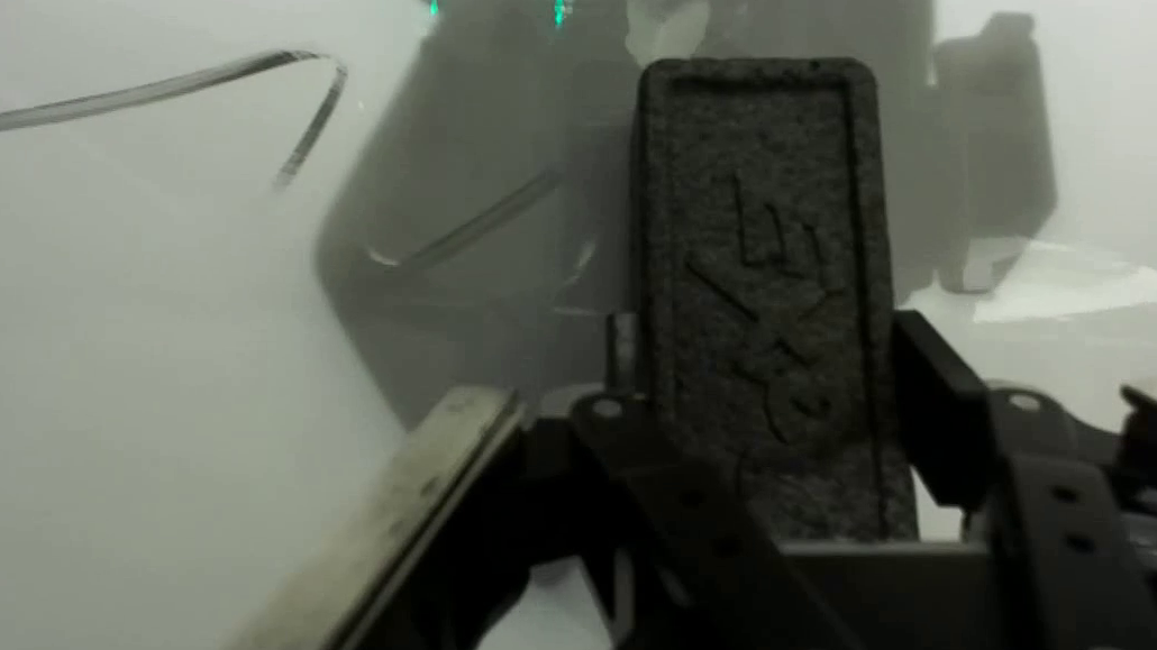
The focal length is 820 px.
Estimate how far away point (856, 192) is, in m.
0.163
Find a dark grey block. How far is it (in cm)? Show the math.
Location: (764, 257)
Opposite edges: (641, 312), (891, 289)
Apparent size = √((891 − 641)² + (312 − 289)²) = 251 px
Actual size ≈ 4.8 cm
Depth = focal length × actual size ÷ apparent size = 820 × 4.8 ÷ 251 = 15.7 cm
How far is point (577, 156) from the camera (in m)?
0.214
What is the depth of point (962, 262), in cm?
21.7
